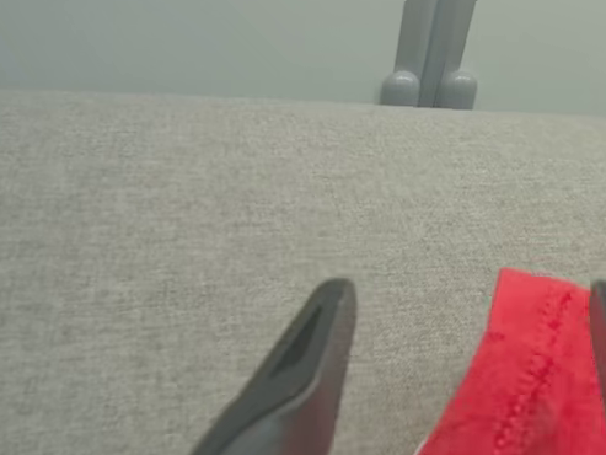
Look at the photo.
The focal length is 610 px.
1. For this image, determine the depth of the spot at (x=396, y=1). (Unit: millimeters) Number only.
552
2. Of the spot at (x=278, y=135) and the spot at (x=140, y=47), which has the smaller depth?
spot at (x=278, y=135)
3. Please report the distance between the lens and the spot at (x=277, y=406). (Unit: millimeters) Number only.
80
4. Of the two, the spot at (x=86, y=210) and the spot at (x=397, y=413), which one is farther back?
spot at (x=86, y=210)
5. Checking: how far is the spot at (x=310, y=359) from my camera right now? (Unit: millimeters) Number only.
88
